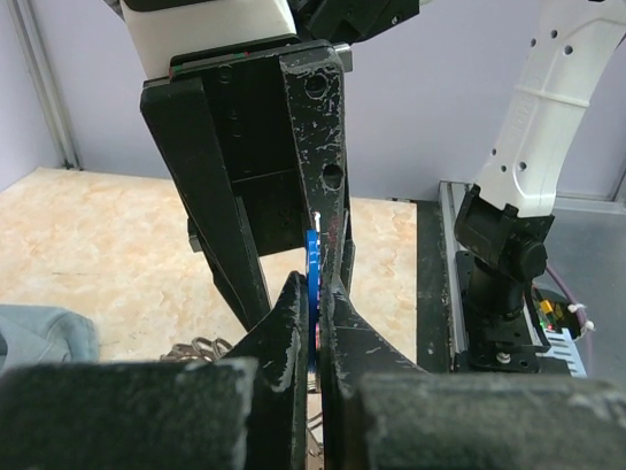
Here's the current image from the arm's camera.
<question>Estimate depth: the surface at (438,301). A rough figure will do.</question>
<answer>about 0.56 metres</answer>
<question>Which would the camera see as farther away: the surface at (596,13) or the surface at (536,229)?</question>
<answer>the surface at (536,229)</answer>
<question>From the camera's point of view, is the surface at (49,121) more than 0.6 metres away? Answer yes or no.</question>
<answer>yes</answer>
<question>Which is closer to where the photo was taken from, the surface at (384,275) or the surface at (179,105)?</question>
<answer>the surface at (179,105)</answer>
